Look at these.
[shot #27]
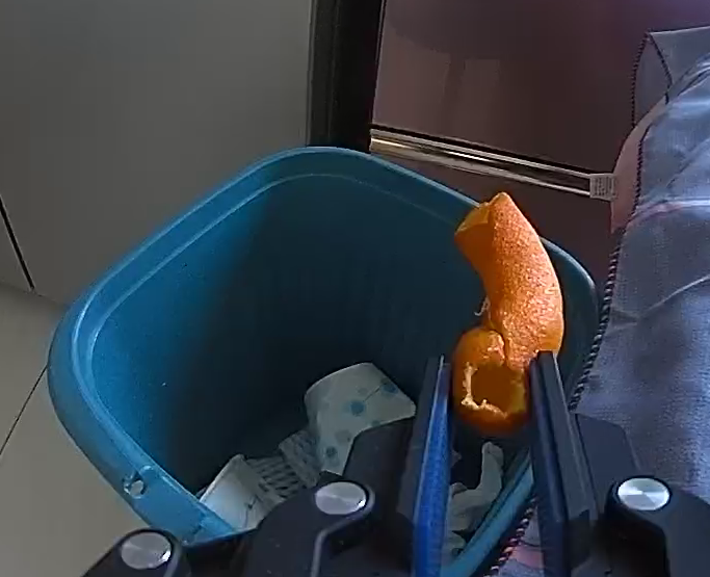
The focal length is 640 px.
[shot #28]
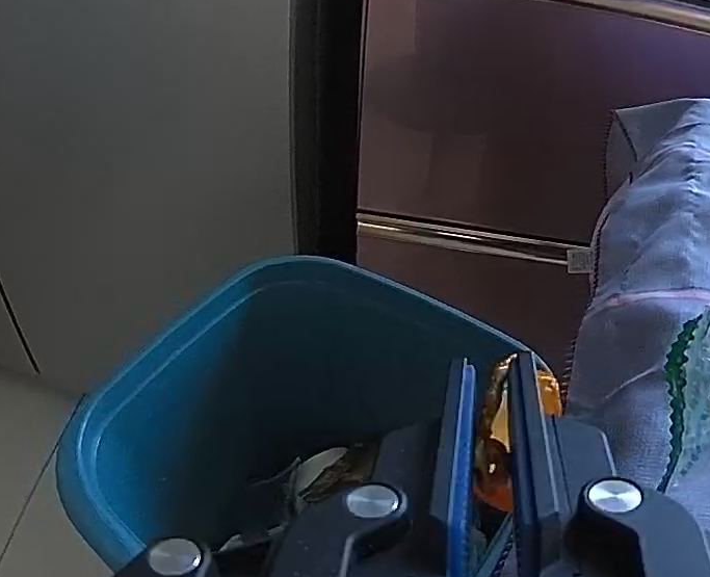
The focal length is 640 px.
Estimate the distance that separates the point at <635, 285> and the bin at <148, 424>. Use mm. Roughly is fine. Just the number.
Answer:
248
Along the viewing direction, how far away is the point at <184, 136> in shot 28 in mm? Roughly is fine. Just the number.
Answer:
649
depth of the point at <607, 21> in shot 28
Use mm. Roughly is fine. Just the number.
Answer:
557
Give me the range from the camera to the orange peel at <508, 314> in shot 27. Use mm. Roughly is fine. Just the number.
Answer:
131
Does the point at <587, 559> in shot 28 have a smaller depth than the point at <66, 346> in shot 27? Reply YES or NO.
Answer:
YES.
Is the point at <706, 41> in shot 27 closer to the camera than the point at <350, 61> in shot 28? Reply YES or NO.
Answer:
YES.
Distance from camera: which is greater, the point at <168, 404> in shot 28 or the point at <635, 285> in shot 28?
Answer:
point at <168, 404> in shot 28
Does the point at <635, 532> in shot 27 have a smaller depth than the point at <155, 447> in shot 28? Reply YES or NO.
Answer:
YES.
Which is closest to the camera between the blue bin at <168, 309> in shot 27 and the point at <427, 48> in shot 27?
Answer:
blue bin at <168, 309> in shot 27
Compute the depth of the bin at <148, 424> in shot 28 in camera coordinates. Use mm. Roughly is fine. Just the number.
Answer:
310
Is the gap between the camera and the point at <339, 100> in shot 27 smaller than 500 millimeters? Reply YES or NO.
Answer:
NO.
